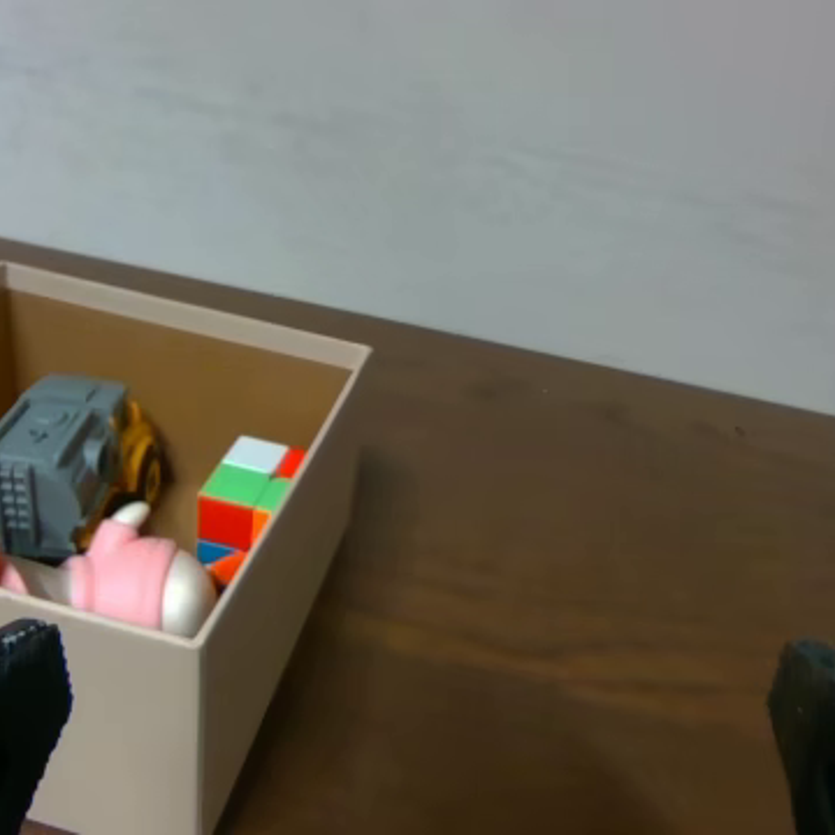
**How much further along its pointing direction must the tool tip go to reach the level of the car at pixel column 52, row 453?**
Estimated 178 millimetres.

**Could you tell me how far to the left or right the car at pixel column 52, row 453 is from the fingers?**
Roughly 137 millimetres left for the car at pixel column 52, row 453.

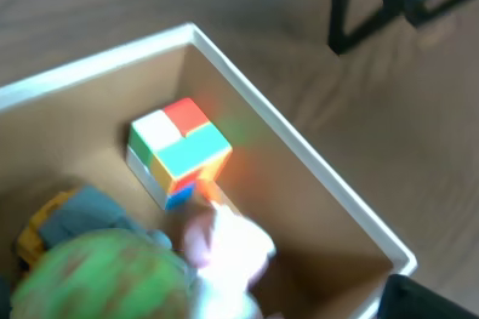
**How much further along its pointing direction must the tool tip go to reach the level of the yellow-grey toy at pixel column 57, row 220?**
Estimated 97 millimetres.

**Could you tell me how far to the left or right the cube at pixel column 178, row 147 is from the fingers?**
Roughly 5 millimetres left for the cube at pixel column 178, row 147.

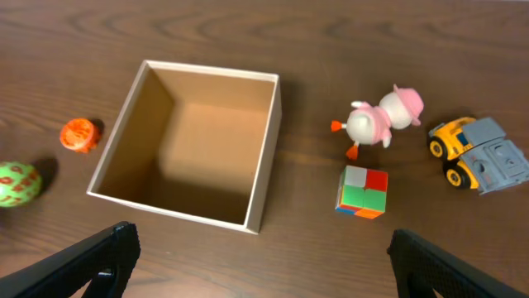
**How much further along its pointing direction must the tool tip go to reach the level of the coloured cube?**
Estimated 197 millimetres.

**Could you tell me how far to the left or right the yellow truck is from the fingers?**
Roughly 249 millimetres right for the yellow truck.

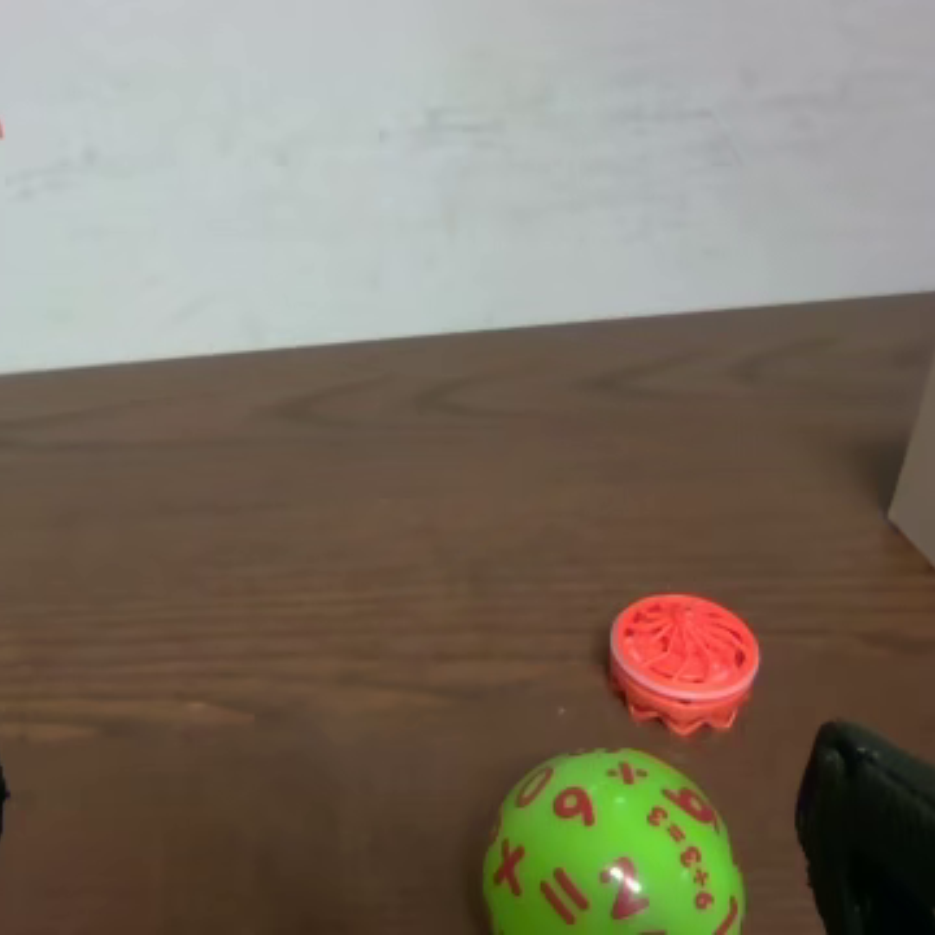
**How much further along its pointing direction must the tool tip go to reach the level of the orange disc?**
Estimated 168 millimetres.

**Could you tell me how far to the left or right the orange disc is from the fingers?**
Roughly 107 millimetres right for the orange disc.

